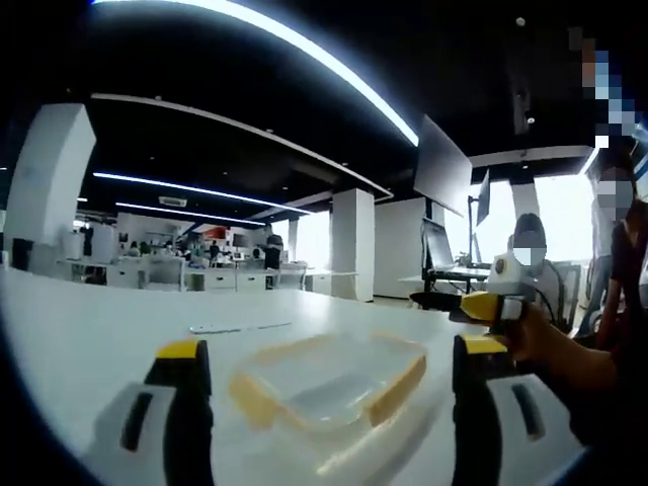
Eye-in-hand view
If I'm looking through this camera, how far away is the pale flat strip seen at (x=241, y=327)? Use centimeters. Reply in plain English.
Measured from the camera, the pale flat strip seen at (x=241, y=327) is 48 cm away.
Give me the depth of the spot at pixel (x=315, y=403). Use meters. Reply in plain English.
From the lens, the spot at pixel (x=315, y=403) is about 0.21 m away.
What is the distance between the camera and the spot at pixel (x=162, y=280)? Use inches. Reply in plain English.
In this image, the depth of the spot at pixel (x=162, y=280) is roughly 65 in.
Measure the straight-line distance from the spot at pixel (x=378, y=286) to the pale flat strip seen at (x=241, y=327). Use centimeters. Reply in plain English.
The spot at pixel (x=378, y=286) and the pale flat strip seen at (x=241, y=327) are 483 cm apart.
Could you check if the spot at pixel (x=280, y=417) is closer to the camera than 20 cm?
yep
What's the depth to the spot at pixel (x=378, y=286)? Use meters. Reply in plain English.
From the viewpoint of this photo, the spot at pixel (x=378, y=286) is 5.02 m away.
